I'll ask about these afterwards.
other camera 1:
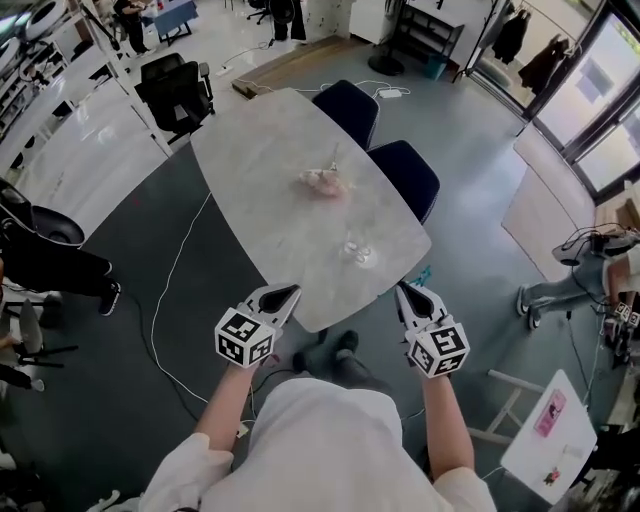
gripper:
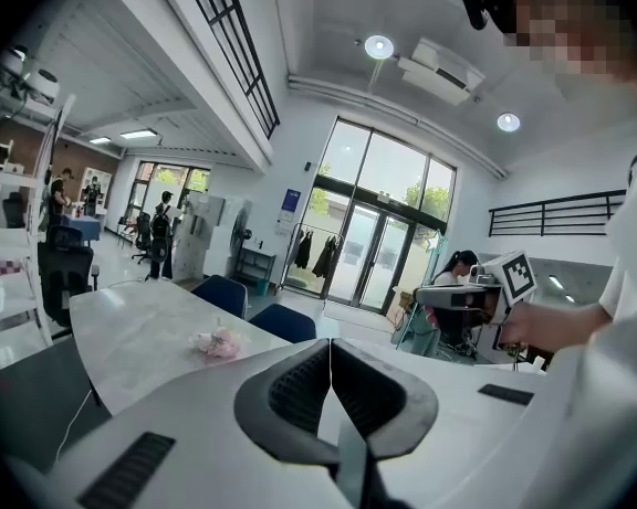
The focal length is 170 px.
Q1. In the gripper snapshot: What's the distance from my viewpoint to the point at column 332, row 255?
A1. Roughly 3.45 meters.

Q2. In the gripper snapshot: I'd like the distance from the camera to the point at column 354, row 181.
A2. Roughly 3.83 meters.

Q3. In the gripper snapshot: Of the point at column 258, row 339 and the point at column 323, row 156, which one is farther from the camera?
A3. The point at column 323, row 156.

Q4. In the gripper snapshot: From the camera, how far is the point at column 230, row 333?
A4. Roughly 0.57 meters.

